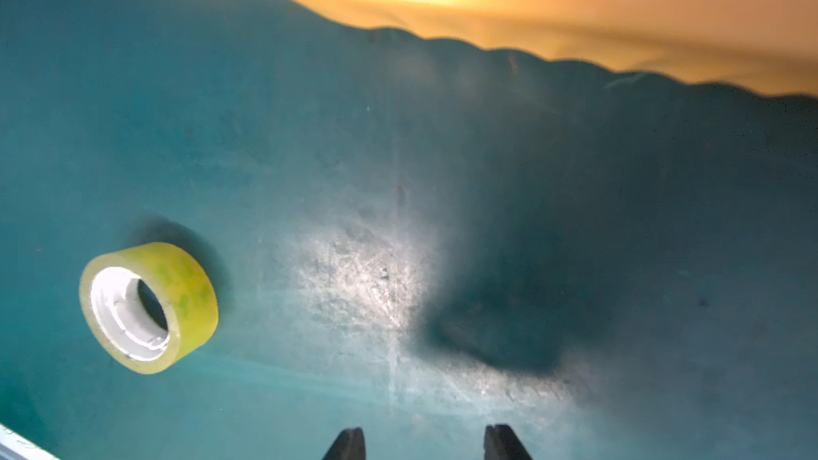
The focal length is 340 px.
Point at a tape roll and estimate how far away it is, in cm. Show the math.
Position in the image: (146, 346)
Endpoints: (94, 334), (204, 271)
Span in the image = √((204 − 94)² + (334 − 271)²) = 127 px
True span ≈ 4.6 cm
Distance from the camera = focal length × true span ÷ span in the image = 340 × 4.6 ÷ 127 = 12.3 cm
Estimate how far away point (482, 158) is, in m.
0.10
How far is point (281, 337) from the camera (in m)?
0.13
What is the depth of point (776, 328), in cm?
9.4
